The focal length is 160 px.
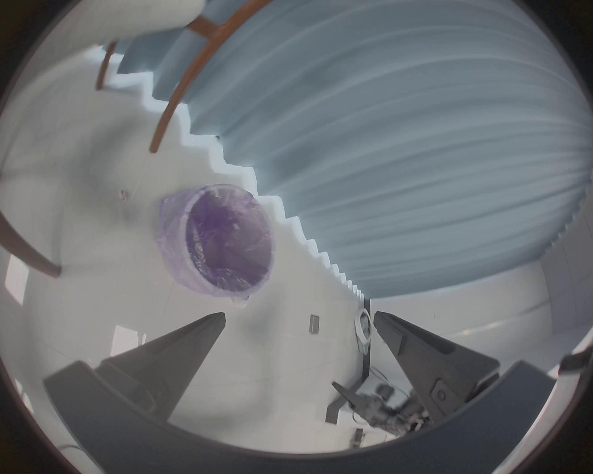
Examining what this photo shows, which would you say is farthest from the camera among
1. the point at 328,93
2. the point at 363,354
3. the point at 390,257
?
the point at 363,354

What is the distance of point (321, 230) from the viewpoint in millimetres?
973

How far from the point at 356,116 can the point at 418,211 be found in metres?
0.543

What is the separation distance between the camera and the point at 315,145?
55.4 cm

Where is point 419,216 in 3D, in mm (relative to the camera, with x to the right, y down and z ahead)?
(639, -106, 699)

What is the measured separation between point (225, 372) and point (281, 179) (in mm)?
788

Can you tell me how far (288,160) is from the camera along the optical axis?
618mm

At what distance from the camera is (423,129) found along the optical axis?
0.364 m

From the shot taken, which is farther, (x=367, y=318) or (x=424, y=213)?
(x=367, y=318)

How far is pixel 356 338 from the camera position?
5.002ft

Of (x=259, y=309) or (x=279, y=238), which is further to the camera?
(x=279, y=238)

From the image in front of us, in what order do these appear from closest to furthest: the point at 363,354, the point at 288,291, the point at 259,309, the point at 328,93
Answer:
the point at 328,93 → the point at 259,309 → the point at 288,291 → the point at 363,354

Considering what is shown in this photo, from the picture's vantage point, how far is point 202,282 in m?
0.233

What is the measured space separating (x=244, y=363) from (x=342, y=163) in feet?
2.704

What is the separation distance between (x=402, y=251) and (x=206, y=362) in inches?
47.66

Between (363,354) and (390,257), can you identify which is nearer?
(390,257)

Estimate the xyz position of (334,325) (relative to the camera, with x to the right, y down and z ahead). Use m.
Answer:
(0.297, 0.687, 1.125)

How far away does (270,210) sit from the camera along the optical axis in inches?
32.74

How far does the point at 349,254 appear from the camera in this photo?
3.619 ft

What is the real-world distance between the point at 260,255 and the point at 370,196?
1.808ft

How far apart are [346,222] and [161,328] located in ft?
3.033

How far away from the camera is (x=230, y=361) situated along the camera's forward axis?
0.442m

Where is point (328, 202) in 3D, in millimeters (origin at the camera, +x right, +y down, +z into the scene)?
(162, -167, 773)
